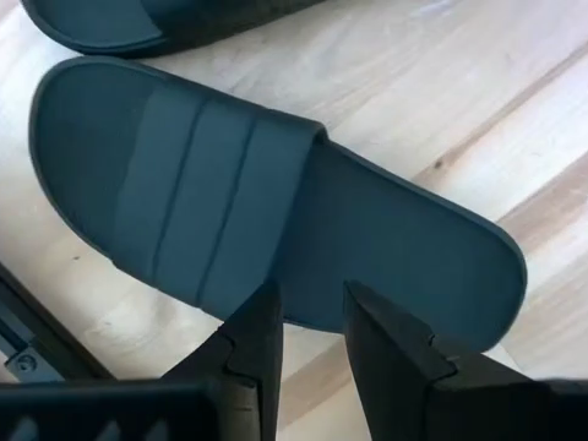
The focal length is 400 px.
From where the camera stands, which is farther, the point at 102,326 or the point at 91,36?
the point at 102,326

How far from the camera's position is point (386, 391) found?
7.6 cm

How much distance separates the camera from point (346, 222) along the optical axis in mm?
184

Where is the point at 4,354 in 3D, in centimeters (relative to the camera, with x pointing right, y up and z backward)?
(-15.2, -7.0, -19.8)

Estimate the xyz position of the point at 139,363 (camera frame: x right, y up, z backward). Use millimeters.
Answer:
(-86, -80, -216)

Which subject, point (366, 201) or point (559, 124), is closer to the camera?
point (366, 201)

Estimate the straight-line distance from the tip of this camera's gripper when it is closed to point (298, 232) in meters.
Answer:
0.07

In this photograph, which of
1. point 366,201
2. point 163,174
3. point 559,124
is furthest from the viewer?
point 559,124

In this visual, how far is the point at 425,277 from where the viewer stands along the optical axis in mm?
190

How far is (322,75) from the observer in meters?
0.20

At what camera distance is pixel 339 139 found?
0.661ft

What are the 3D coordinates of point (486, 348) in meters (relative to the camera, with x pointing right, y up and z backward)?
(0.092, -0.061, -0.192)

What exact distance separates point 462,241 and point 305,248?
0.07 metres

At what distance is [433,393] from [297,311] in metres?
0.13

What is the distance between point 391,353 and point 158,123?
0.12m

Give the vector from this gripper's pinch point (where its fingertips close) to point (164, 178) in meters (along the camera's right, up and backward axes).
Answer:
(-0.054, 0.036, -0.038)

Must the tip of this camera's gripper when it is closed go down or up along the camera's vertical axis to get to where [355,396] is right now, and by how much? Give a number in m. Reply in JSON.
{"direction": "down", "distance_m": 0.082}

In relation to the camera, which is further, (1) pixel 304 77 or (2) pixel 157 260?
(1) pixel 304 77

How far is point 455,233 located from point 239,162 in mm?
109

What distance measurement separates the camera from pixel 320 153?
175 millimetres

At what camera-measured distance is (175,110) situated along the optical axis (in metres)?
0.15

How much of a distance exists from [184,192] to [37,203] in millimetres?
101

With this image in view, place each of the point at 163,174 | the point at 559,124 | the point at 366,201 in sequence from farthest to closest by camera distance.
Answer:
the point at 559,124 → the point at 366,201 → the point at 163,174

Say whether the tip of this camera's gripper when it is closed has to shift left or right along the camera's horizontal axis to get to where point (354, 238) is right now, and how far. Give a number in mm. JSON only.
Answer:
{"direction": "right", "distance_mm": 23}

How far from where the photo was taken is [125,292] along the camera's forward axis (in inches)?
8.15

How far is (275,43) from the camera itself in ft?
0.63

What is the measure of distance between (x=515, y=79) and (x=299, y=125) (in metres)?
0.13
